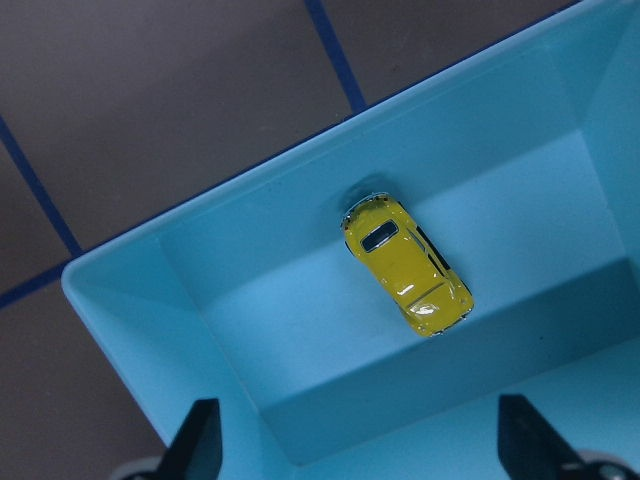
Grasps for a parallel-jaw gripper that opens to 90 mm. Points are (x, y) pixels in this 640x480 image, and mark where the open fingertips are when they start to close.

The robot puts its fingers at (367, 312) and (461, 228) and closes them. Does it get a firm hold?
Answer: Yes

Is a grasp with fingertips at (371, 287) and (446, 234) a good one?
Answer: Yes

